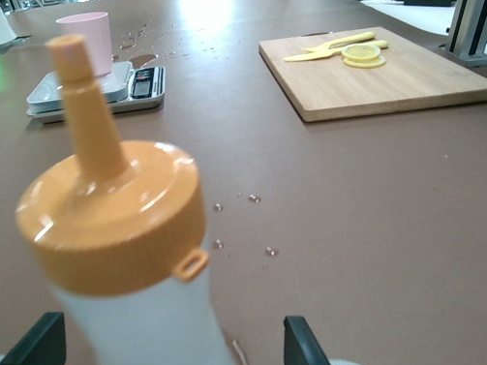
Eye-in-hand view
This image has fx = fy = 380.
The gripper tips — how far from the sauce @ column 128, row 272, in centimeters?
8.1
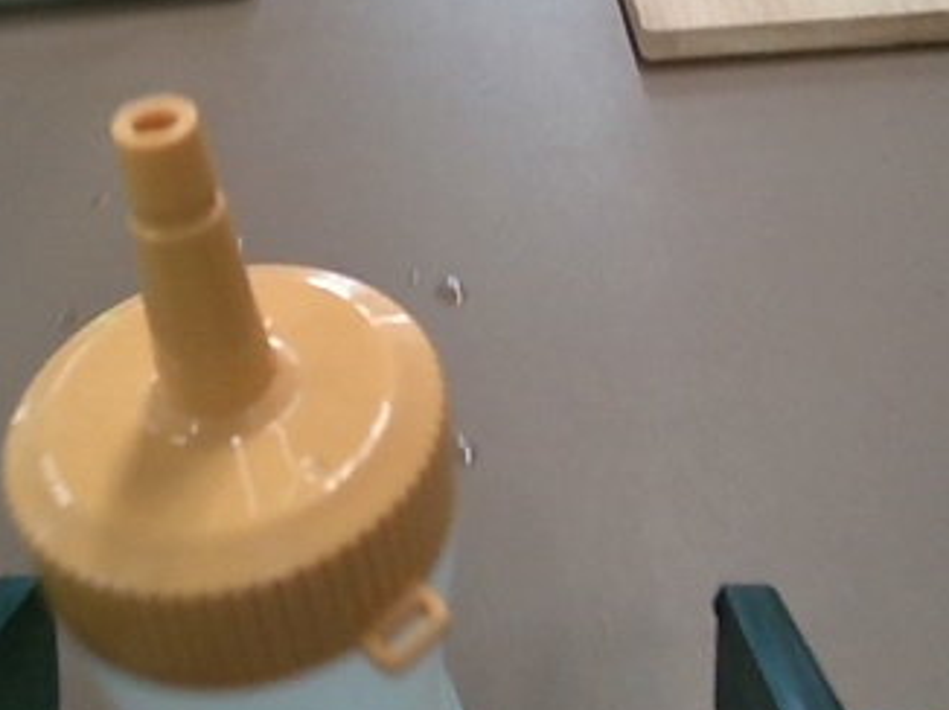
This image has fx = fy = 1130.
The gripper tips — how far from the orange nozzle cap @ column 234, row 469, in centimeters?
5.2
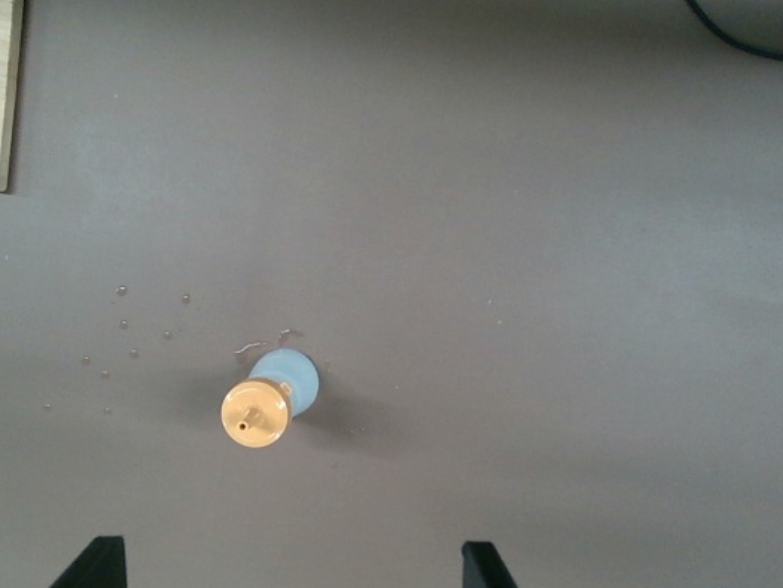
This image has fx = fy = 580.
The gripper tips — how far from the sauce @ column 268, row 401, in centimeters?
28.7
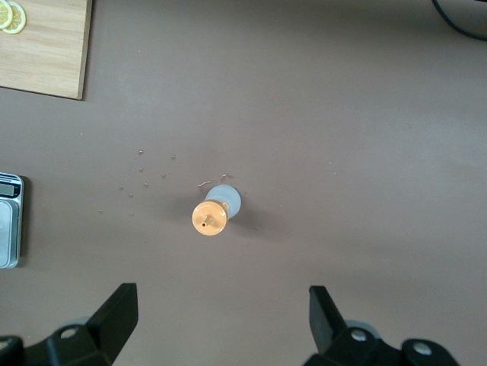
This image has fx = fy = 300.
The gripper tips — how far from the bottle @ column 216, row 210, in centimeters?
28.3
